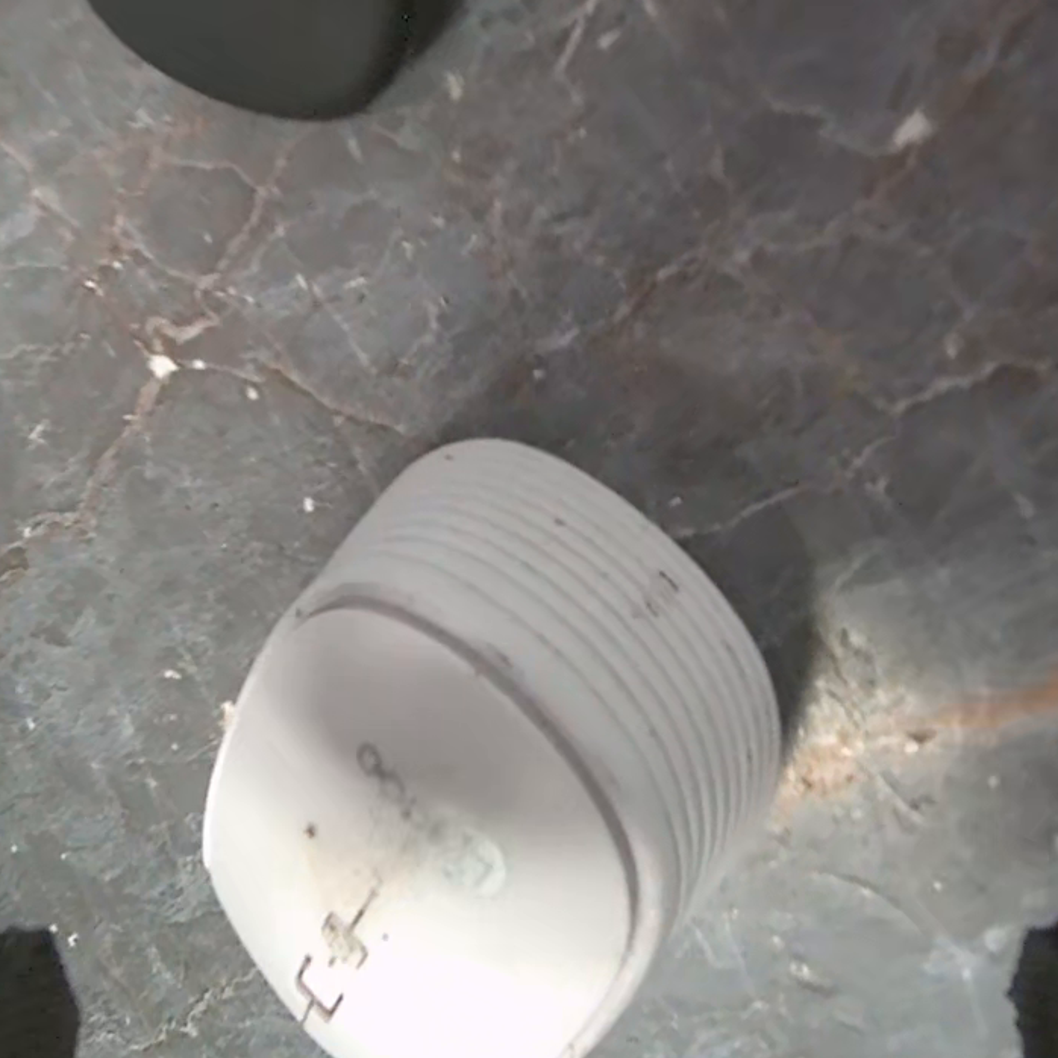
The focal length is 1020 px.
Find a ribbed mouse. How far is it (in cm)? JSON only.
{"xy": [490, 813], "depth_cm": 10.6}
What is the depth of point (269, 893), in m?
0.132
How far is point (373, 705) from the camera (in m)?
0.110
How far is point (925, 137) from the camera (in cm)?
10.2
